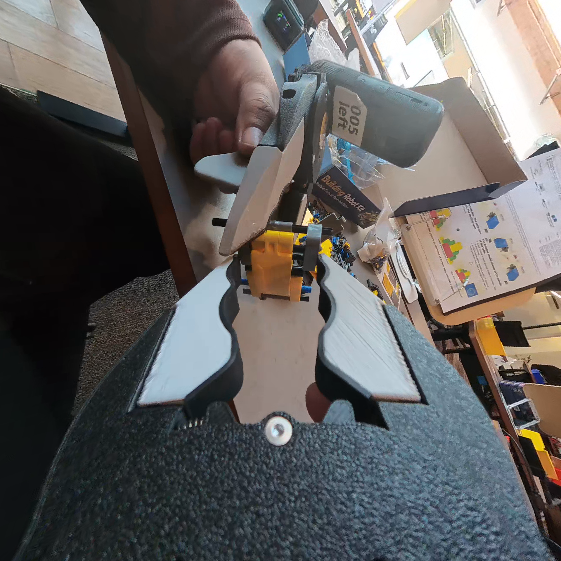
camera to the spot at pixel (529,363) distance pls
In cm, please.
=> 479
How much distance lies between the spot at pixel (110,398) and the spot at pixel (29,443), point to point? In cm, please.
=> 19
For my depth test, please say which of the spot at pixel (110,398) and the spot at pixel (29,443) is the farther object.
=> spot at pixel (29,443)
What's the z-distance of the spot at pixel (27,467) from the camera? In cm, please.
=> 16
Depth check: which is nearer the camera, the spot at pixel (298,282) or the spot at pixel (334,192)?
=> spot at pixel (298,282)
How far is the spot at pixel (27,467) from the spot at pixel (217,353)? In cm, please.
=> 21
